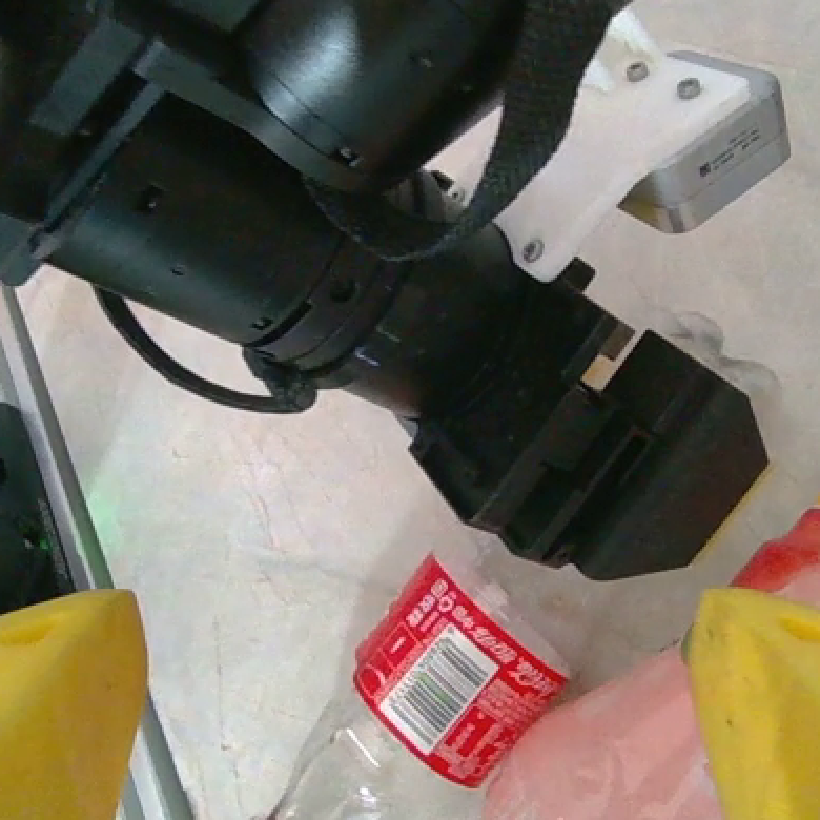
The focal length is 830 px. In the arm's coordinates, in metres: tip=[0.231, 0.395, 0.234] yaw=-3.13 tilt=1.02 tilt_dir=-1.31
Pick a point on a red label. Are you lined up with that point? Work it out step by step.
Red label: pixel (457, 667)
Spot straight below the gripper: (641, 718)
Gap right in the image ≈ -0.051 m
Gap up in the image ≈ 0.016 m
Image right, in the arm's axes = (cos(yaw), sin(yaw)) = (cos(-3.13), sin(-3.13)) = (-1.000, -0.012)
Image up, in the arm's axes = (-sin(yaw), cos(yaw)) = (0.012, -1.000)
Move = gap right · image right + gap up · image up = -0.051 · (-1.000, -0.012) + 0.016 · (0.012, -1.000) = (0.051, -0.015) m
New position = tip + move = (0.231, 0.395) + (0.051, -0.015) = (0.282, 0.380) m
Distance to move = √(0.051² + (-0.015)²) = 0.053 m
Lined up (within 0.02 m)? 0.053 ≥ 0.02, so no
